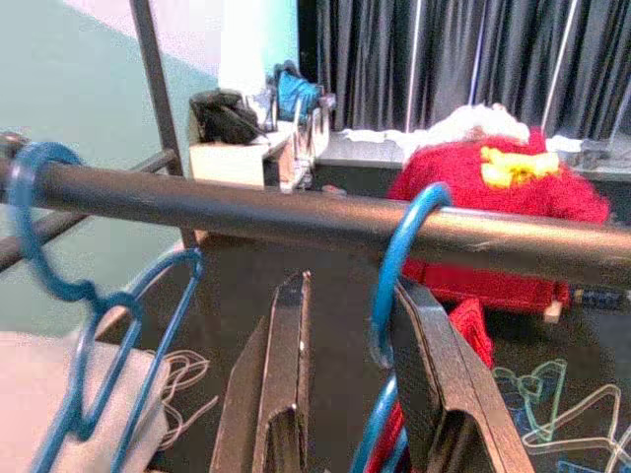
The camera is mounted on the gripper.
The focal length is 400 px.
**Question:** What depth does the camera see pixel x=561, y=206 at?
A) 51 inches
B) 82 inches
**Answer:** A) 51 inches

**Question:** What is the depth value of pixel x=122, y=196?
A) 2 inches
B) 1 inch
C) 5 inches
D) 10 inches
**Answer:** C) 5 inches

**Question:** Could you estimate how far pixel x=296, y=207 is from the camera?
A) 2 inches
B) 4 inches
C) 8 inches
D) 1 inch
**Answer:** B) 4 inches

**Question:** Pixel x=71, y=170 and pixel x=480, y=452: which of them is farther from the lens?
A) pixel x=480, y=452
B) pixel x=71, y=170
**Answer:** B) pixel x=71, y=170

**Question:** Does pixel x=243, y=422 sit beyond the 1.1 inches mark from the camera?
A) No
B) Yes
**Answer:** B) Yes

**Question:** Estimate how far from the lens pixel x=450, y=332 is.
A) 15 inches
B) 1 inch
C) 3 inches
D) 7 inches
**Answer:** C) 3 inches

**Question:** How far would I have to move to get from pixel x=296, y=207 to pixel x=561, y=206 in a straight line?
A) 90 inches
B) 57 inches
**Answer:** B) 57 inches

